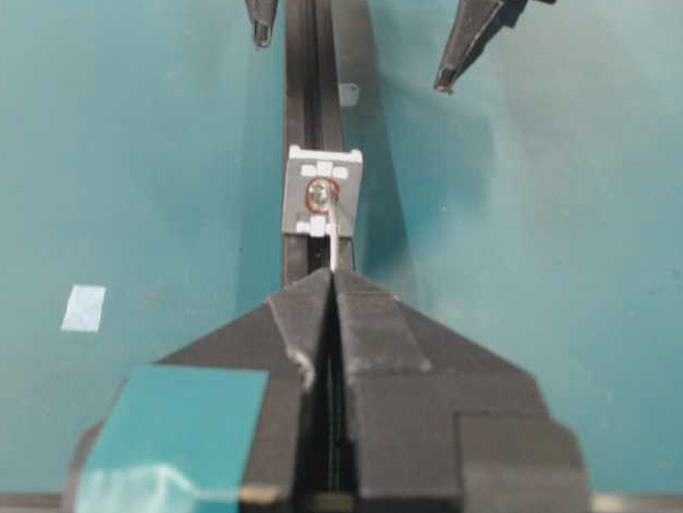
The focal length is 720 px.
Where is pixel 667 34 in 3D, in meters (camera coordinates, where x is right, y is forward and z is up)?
(0.184, 0.406, 0.125)

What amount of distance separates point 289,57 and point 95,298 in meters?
0.114

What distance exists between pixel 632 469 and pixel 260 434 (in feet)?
0.525

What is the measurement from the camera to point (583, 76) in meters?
0.360

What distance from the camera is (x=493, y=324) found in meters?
0.236

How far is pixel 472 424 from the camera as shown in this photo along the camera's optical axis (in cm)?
8.1

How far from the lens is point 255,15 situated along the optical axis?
0.796 feet

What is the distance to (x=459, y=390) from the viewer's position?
3.51 inches

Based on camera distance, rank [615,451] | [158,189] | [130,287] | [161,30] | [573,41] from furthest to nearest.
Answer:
[573,41] → [161,30] → [158,189] → [130,287] → [615,451]

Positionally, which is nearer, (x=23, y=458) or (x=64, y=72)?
(x=23, y=458)

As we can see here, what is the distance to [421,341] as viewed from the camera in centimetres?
10.7

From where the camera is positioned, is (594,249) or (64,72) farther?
(64,72)

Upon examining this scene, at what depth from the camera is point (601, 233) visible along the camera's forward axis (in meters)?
0.276

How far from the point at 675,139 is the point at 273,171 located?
0.620ft

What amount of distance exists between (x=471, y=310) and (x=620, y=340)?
0.166 ft

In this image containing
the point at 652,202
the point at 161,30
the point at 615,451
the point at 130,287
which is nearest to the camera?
the point at 615,451

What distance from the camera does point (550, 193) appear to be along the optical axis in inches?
11.41

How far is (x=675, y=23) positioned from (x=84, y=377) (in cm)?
38.3

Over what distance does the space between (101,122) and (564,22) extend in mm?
260

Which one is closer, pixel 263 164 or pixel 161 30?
pixel 263 164

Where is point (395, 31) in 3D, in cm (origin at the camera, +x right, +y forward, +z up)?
(2.8, 36.9, 11.6)

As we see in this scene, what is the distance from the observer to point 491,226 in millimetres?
271

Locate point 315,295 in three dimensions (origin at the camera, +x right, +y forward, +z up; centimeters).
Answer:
(-0.5, 13.2, -0.7)
